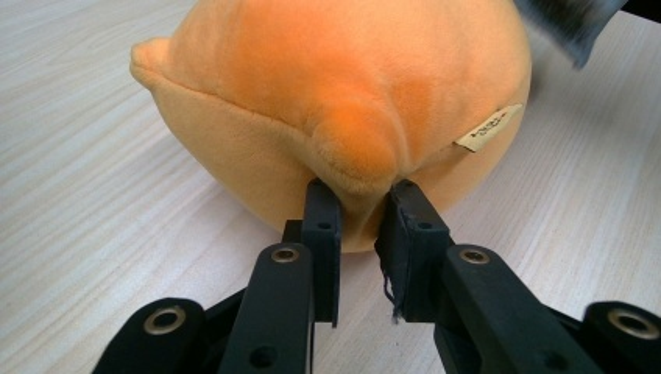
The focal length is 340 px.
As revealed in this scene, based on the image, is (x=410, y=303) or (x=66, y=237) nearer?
(x=410, y=303)

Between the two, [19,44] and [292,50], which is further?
[19,44]

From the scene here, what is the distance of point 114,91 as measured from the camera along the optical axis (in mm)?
207

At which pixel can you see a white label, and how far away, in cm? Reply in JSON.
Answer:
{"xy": [490, 130], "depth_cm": 10.5}

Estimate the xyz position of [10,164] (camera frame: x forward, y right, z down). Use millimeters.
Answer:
(174, -166, -12)

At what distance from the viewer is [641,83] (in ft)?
0.757

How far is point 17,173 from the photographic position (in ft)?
0.560

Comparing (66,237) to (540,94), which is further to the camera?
(540,94)

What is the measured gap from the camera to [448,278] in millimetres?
70

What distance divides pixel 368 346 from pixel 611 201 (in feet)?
0.487

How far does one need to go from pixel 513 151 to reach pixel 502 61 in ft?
0.291

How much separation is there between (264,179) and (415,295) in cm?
5.7

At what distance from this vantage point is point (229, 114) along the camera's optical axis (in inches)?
3.83

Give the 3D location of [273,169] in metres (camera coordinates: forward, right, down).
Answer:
(0.102, -0.017, -0.006)

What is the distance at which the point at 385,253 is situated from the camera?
3.73 inches

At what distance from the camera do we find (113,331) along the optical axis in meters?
0.132

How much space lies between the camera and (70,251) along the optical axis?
149 mm

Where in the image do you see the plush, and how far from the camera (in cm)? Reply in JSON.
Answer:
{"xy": [354, 144], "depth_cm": 8.1}

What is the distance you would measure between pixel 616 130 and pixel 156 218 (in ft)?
0.869
